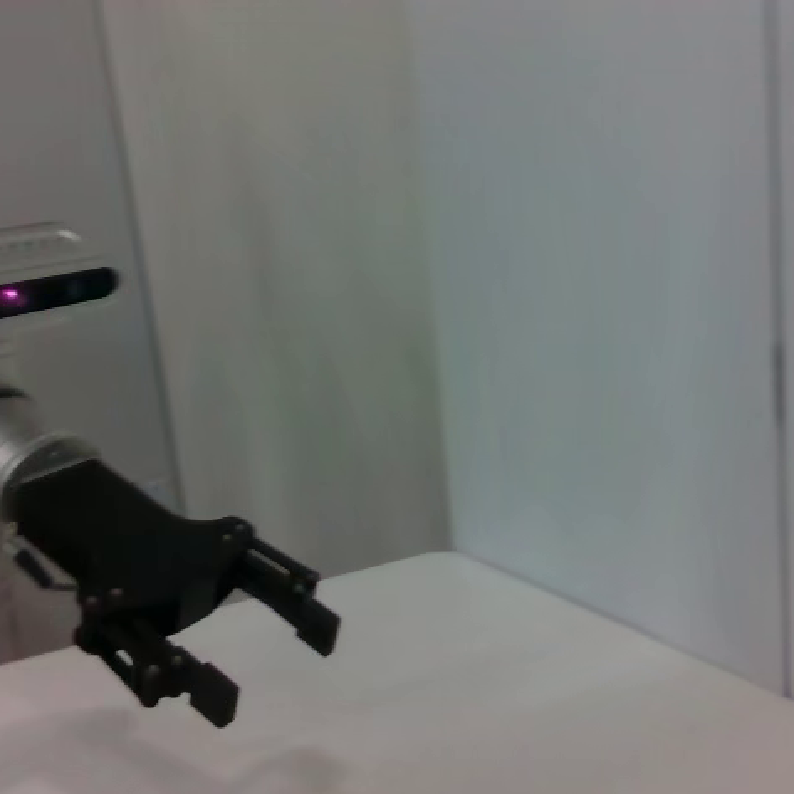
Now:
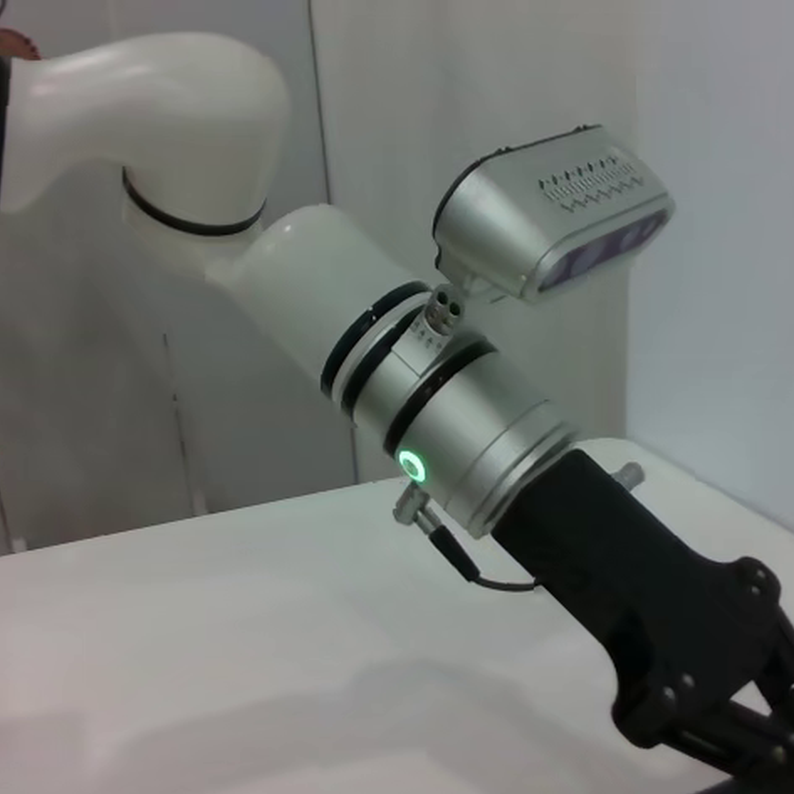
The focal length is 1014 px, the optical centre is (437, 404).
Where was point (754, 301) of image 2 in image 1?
[545, 414]
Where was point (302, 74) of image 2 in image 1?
[129, 251]
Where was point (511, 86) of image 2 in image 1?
[327, 252]
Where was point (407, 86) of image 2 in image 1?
[231, 257]
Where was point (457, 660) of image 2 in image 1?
[305, 750]
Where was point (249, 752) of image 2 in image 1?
out of view
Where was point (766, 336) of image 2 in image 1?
[558, 443]
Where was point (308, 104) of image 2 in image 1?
[135, 278]
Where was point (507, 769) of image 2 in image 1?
out of view
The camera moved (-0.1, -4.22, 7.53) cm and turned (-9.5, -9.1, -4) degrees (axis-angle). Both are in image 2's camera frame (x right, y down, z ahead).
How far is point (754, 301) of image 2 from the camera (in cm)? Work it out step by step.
In image 1: (545, 414)
Lens distortion: small
With the camera's turn undone = (545, 414) rotated by (9.5, 9.1, 4) degrees = (720, 256)
Disparity in y = 256 - 301 = -45 px
Pixels from centre = 256 - 404 = -148 px
Depth = (focal length × move down - pixels from centre × move ahead) / disparity = (1014 × (-4.22) - (-148) × 7.53) / (-45) = (-4279.08 - (-1114.44)) / (-45) = -3164.64 / (-45) = 70.3 cm
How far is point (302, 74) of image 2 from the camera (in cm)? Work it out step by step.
In image 1: (129, 251)
Lens distortion: small
With the camera's turn undone = (129, 251) rotated by (9.5, 9.1, 4) degrees = (307, 65)
Disparity in y = 65 - 74 = -9 px, too small to triangulate
Depth by eye ≈ 180.9 cm
